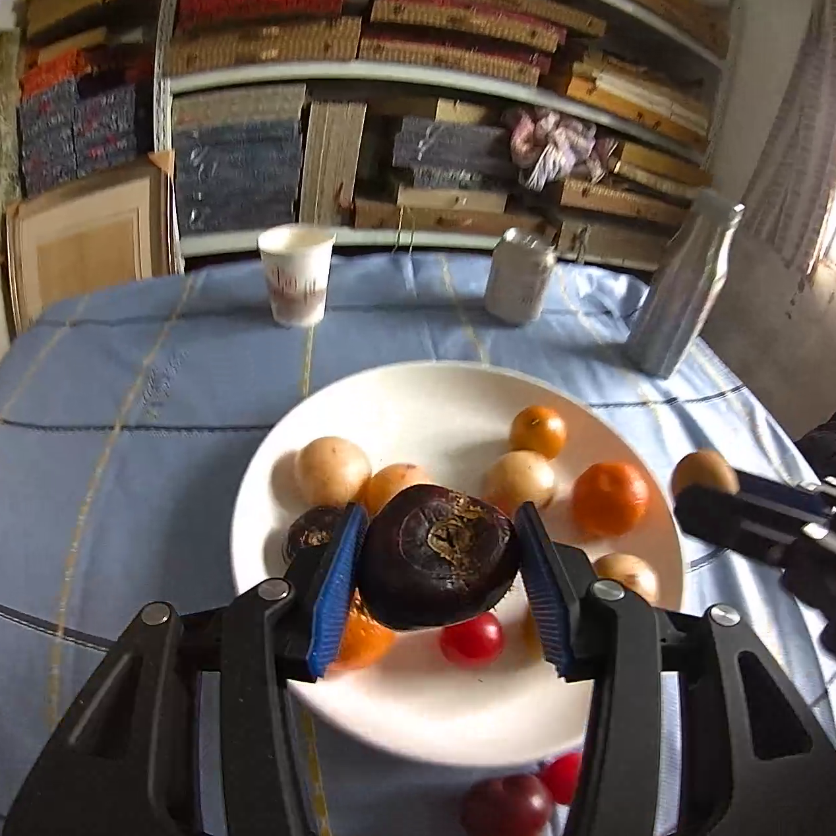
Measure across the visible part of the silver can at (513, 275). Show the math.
Actual size ≈ 6.1 cm
Opposite edges: (490, 269), (547, 286)
Size in the image = √((547 − 490)² + (286 − 269)²) = 59 px
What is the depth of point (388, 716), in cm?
13.6
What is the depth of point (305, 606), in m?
0.07
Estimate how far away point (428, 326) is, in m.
0.40
